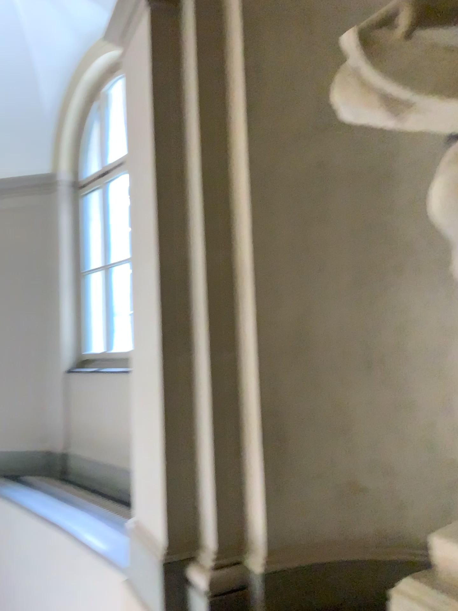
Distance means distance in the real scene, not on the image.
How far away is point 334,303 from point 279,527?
1066mm

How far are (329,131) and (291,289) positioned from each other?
821 mm

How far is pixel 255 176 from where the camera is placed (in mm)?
2457

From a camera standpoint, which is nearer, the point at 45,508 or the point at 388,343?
the point at 388,343

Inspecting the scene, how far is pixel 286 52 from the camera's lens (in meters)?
2.55

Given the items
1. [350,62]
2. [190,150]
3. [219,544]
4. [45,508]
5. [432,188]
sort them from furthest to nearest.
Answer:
1. [45,508]
2. [190,150]
3. [219,544]
4. [350,62]
5. [432,188]

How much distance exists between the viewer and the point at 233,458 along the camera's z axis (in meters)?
2.44

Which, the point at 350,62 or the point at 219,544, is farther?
the point at 219,544

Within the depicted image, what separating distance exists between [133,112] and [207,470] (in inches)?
74.1

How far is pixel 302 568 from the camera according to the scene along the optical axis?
229 cm

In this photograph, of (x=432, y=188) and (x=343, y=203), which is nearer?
(x=432, y=188)

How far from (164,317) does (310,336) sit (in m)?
0.72

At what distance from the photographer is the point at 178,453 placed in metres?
2.52

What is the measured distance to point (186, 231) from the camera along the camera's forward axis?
259cm

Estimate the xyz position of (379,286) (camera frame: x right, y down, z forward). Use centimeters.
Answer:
(71, -8, 244)

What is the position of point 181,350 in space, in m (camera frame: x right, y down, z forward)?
(-0.24, 0.23, 2.55)

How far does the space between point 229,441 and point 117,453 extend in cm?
247

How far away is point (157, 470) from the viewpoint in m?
2.48

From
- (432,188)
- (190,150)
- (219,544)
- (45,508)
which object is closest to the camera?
(432,188)

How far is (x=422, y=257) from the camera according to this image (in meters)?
2.39

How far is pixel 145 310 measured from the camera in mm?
2578

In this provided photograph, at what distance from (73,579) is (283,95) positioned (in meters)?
3.45

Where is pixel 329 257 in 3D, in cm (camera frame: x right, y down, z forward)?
(48, -22, 248)
